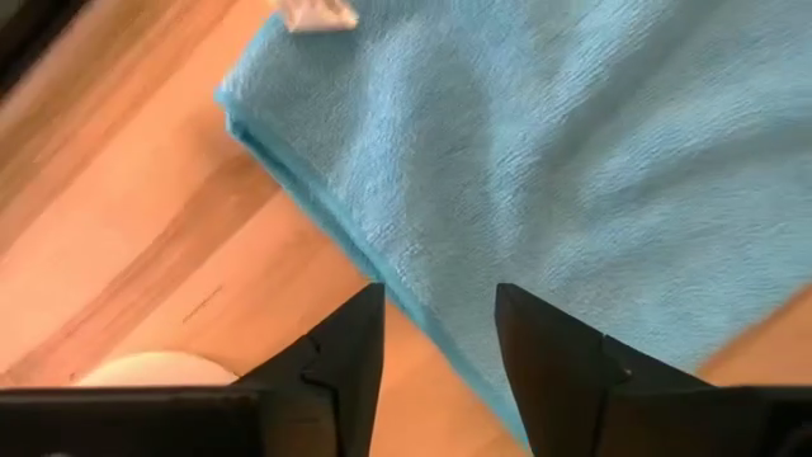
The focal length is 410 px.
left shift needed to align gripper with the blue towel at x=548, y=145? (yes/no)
no
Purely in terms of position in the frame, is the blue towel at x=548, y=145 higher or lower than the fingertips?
higher
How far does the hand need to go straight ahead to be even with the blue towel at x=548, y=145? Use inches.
1.9
